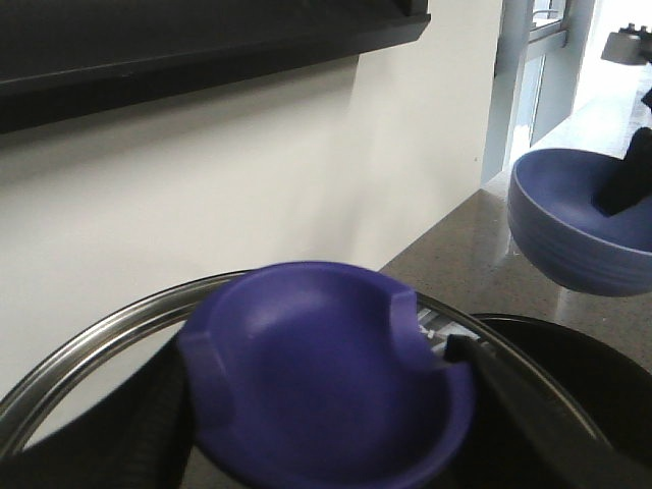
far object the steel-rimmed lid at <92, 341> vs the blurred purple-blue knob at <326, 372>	steel-rimmed lid
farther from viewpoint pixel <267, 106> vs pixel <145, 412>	pixel <267, 106>
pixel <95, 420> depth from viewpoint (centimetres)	7.8
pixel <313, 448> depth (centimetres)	8.7
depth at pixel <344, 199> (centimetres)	55.6
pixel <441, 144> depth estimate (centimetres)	72.4
